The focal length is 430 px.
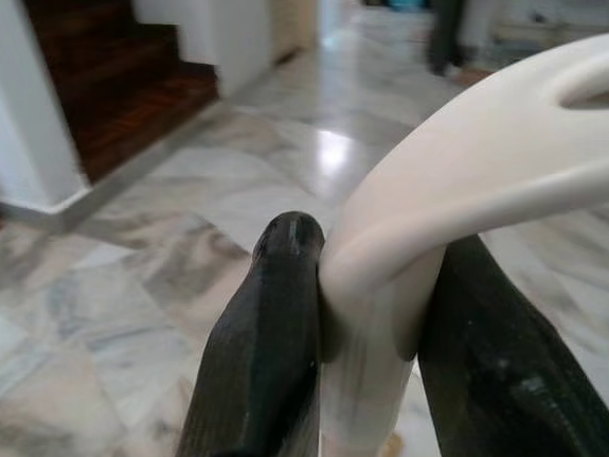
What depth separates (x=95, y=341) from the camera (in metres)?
1.004

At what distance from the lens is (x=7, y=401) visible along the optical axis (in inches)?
35.39

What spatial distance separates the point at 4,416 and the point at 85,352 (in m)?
0.182

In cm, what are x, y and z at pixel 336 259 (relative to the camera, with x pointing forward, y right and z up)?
(6.8, 0.5, -0.5)

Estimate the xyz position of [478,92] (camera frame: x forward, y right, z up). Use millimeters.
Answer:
(66, 27, 21)

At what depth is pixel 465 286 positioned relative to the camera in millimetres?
67

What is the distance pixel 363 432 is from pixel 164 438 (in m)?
0.877

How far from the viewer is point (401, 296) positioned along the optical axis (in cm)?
6.8

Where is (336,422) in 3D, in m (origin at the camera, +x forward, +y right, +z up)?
(0.100, 0.007, -0.045)

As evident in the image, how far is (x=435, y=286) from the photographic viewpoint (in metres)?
0.072

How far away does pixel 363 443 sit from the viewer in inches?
4.16

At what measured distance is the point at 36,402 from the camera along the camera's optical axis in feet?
2.940

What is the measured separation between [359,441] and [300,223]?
0.194ft

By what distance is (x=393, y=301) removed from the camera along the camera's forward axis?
68 mm

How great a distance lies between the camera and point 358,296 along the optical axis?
0.222 feet
